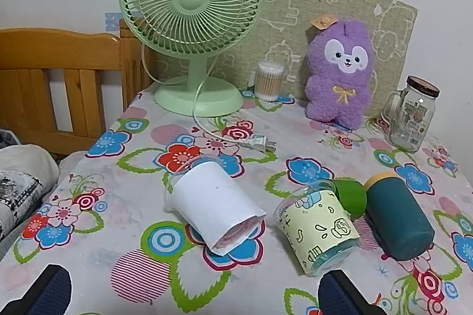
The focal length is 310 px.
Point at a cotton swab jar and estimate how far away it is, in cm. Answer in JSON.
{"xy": [270, 73], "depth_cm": 58.4}
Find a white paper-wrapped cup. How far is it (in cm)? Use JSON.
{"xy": [207, 196], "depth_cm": 28.9}
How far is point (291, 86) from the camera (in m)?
0.637
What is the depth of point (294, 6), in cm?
53.1
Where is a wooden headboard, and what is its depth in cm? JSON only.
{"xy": [13, 59], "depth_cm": 67.9}
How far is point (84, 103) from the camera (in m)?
0.736
